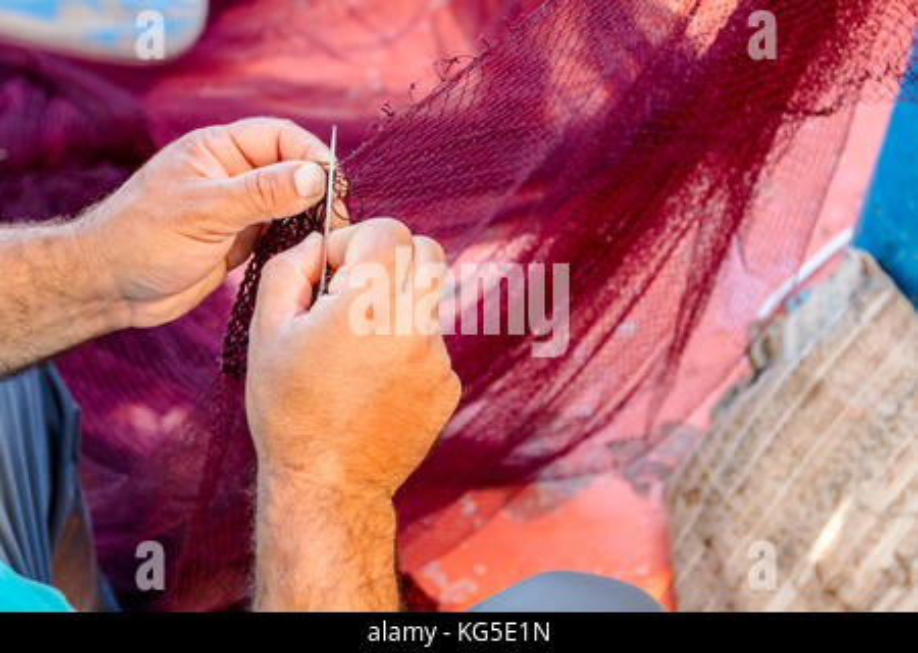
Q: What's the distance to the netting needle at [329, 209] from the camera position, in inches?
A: 33.2 inches
